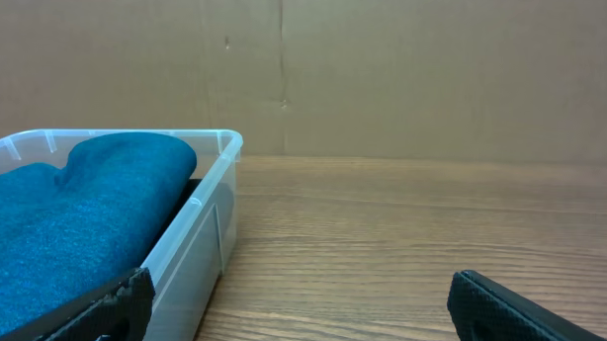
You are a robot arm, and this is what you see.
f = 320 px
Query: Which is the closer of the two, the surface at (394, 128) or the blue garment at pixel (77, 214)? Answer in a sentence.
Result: In the depth comparison of the surface at (394, 128) and the blue garment at pixel (77, 214), the closer one is the blue garment at pixel (77, 214).
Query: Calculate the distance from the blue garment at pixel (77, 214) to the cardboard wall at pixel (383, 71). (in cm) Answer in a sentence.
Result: In the real scene, the blue garment at pixel (77, 214) and the cardboard wall at pixel (383, 71) are separated by 51.1 cm, point to point.
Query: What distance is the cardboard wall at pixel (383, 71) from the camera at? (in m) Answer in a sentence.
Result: The distance from the camera to the cardboard wall at pixel (383, 71) is 0.575 m.
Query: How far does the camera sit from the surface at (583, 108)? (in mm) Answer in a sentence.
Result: The range from the camera to the surface at (583, 108) is 569 mm.
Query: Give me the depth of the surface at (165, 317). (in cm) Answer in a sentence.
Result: The surface at (165, 317) is at a depth of 20.4 cm.
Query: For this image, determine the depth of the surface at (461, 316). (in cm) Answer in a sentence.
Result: In camera coordinates, the surface at (461, 316) has a depth of 8.9 cm.
